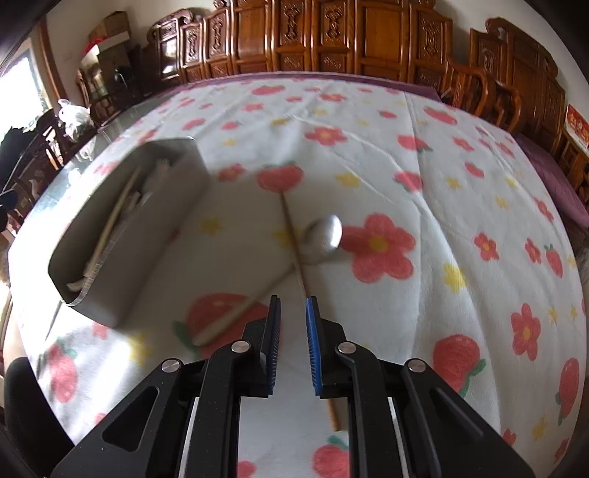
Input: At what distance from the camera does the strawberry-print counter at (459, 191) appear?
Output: Approximately 20.7 centimeters.
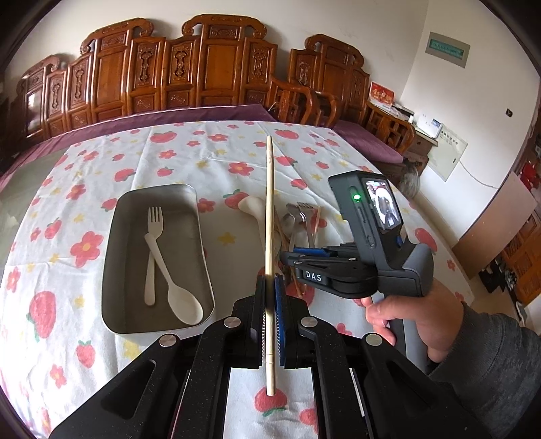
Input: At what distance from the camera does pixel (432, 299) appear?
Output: Approximately 12.4 centimeters.
